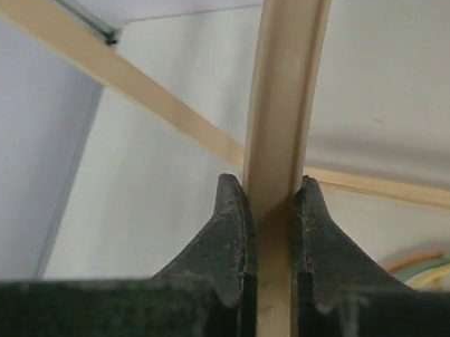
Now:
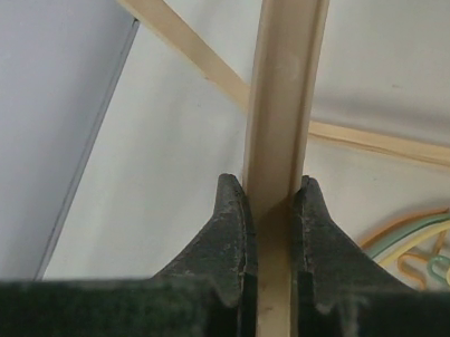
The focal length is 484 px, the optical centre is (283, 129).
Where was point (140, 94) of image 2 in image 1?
[115, 138]
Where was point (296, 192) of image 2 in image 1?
on the gripper
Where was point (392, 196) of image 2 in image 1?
[383, 240]
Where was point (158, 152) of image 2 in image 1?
[137, 199]
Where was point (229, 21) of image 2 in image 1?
[204, 58]
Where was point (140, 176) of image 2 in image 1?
[119, 227]
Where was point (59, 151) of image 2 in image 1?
[35, 201]
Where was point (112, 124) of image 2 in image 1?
[88, 171]
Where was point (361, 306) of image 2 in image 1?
on the gripper
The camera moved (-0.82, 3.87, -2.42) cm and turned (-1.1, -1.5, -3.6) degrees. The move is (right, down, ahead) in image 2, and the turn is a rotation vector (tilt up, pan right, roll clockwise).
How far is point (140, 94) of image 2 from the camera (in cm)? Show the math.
Match in image 1: (115, 138)
Lens distortion: small
With the camera's turn undone = (115, 138) rotated by (1.1, 1.5, 3.6) degrees = (129, 119)
Parallax in y = 119 - 94 = 25 px
Pixels from centre = 119 - 129 = -10 px
Depth = (focal length * move down - pixels from centre * move ahead) / parallax = (484 * 3.87 - (-10) * (-2.42)) / 25 = (1873.08 - 24.2) / 25 = 1848.88 / 25 = 74.0 cm
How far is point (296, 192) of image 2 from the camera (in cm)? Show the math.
Match in image 1: it moves with the camera, so can't triangulate
Depth by eye ~ 12.1 cm
